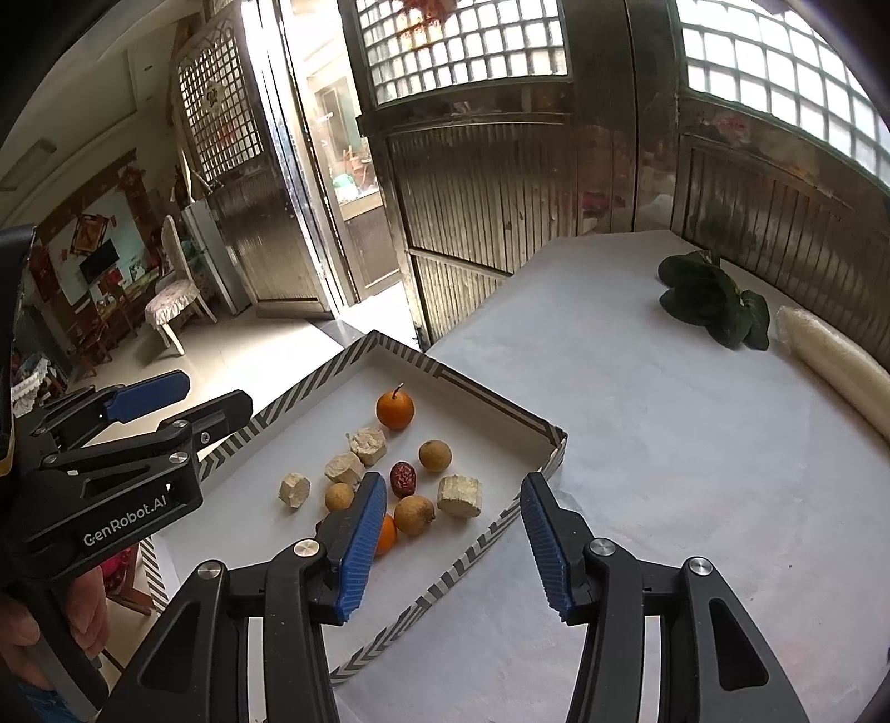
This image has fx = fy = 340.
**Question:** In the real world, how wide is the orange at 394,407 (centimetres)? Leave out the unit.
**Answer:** 3.2

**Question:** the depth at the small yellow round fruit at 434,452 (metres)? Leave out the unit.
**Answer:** 0.248

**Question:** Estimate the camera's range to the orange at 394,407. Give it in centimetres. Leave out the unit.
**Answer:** 27.6

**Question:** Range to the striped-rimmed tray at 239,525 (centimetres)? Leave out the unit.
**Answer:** 24.2

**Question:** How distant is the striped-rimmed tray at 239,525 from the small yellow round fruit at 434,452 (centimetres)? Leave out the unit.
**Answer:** 18.6

